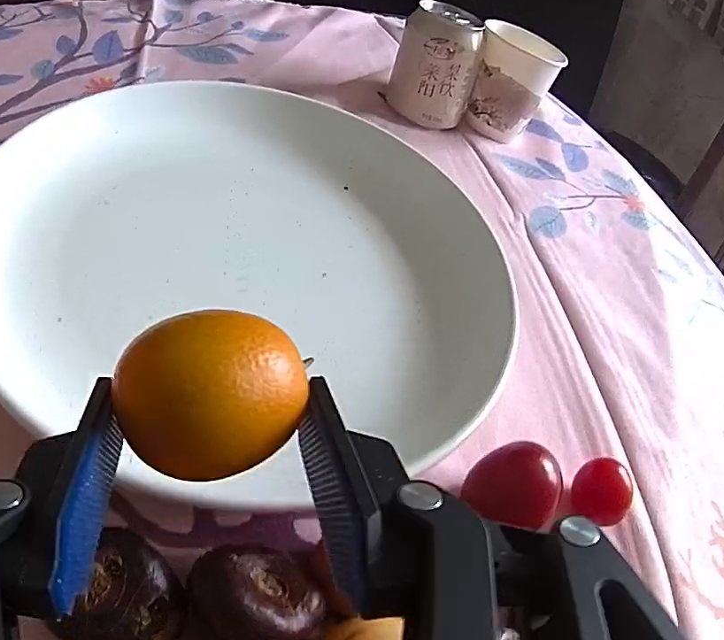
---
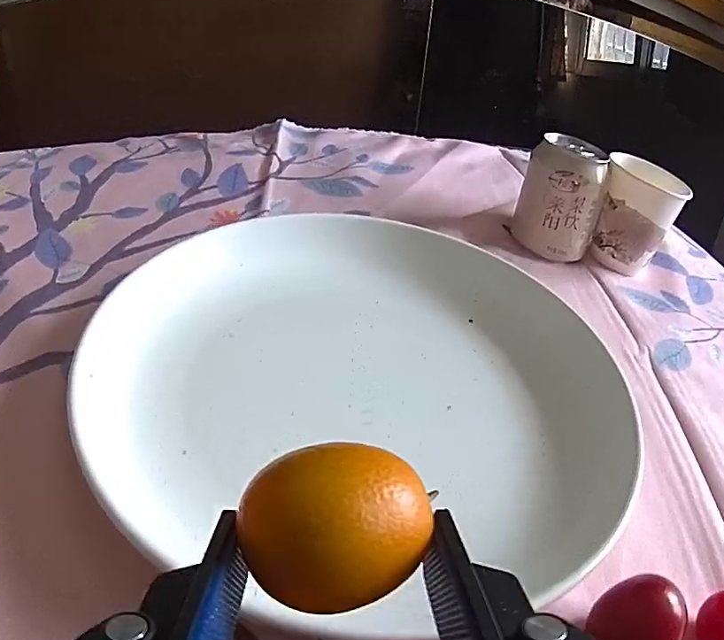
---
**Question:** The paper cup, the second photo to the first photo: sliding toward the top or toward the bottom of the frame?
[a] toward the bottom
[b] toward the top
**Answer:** b

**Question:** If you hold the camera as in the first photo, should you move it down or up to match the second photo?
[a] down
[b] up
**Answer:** b

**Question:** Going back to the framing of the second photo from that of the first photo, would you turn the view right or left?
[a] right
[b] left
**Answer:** b

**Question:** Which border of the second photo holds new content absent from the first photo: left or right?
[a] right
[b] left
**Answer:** b

